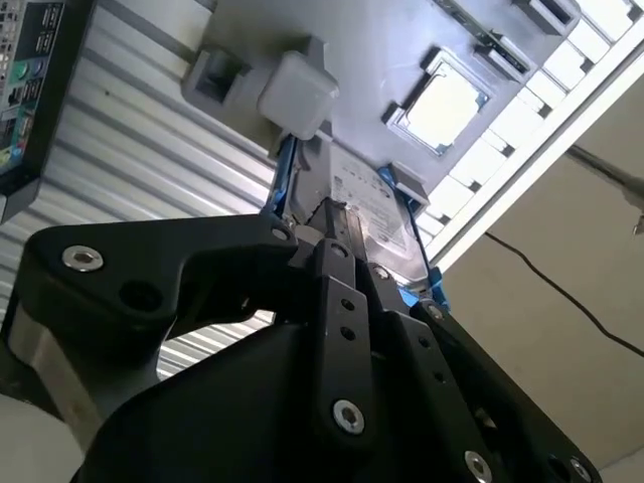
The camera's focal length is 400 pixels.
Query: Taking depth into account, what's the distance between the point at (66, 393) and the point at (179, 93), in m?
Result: 0.297
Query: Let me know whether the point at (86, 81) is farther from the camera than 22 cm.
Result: yes
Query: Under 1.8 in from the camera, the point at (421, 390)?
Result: no
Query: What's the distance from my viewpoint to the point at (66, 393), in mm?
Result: 68
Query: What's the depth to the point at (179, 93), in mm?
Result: 319
